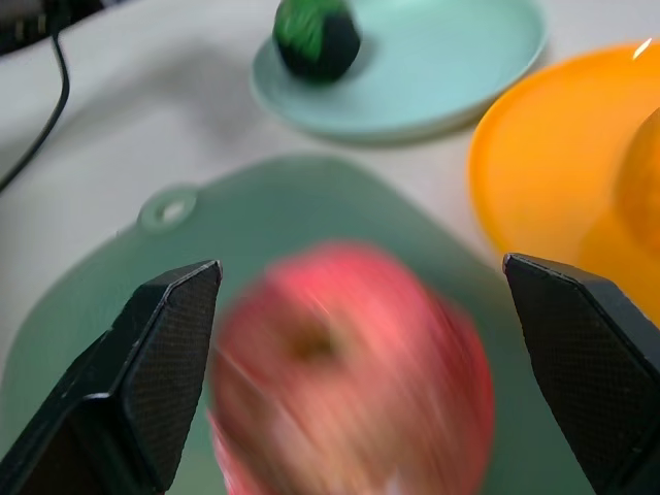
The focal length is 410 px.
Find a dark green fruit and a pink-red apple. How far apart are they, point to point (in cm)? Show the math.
Dark green fruit: at (315, 35), depth ≈ 25.8 cm
Pink-red apple: at (344, 375), depth ≈ 10.1 cm
Difference across the image ≈ 16.8 cm
Depth difference = 25.8 - 10.1 = 15.7 cm
Distance = sqrt(difference across the image^2 + depth difference^2) = sqrt(16.8^2 + 15.7^2) = 23.0 cm
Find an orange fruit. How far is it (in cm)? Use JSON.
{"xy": [646, 170], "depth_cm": 16.6}
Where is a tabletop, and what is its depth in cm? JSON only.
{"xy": [156, 114], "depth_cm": 32.7}
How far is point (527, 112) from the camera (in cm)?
22.9
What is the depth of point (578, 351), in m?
0.072
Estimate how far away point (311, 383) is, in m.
0.101
